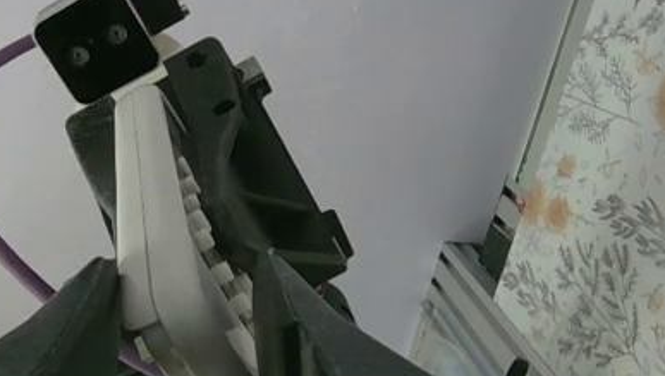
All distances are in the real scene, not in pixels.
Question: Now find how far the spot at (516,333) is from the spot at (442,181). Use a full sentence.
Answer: The direct distance between the spot at (442,181) and the spot at (516,333) works out to 0.170 meters.

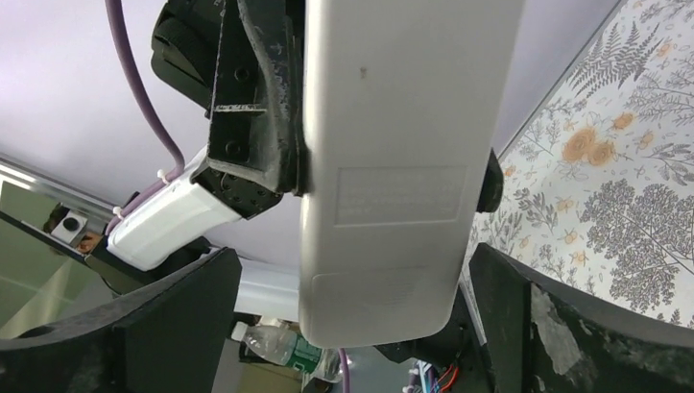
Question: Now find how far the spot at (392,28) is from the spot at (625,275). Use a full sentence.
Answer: The direct distance between the spot at (625,275) and the spot at (392,28) works out to 0.359 meters.

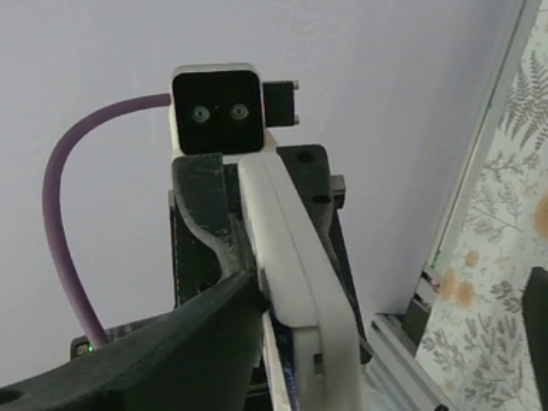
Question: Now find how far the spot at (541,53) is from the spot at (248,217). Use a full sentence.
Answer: The direct distance between the spot at (248,217) and the spot at (541,53) works out to 0.483 meters.

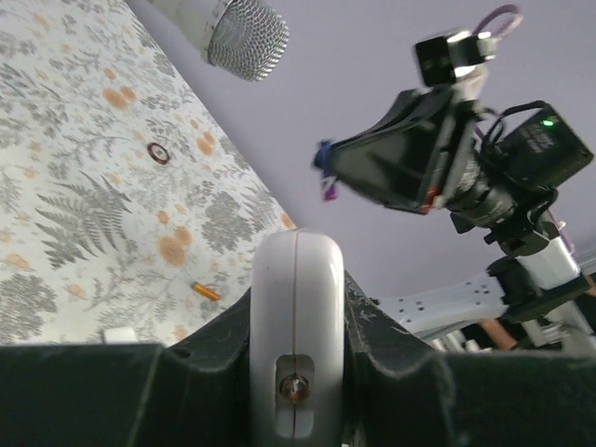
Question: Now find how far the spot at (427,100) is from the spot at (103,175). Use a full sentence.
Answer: The direct distance between the spot at (103,175) and the spot at (427,100) works out to 0.417 meters.

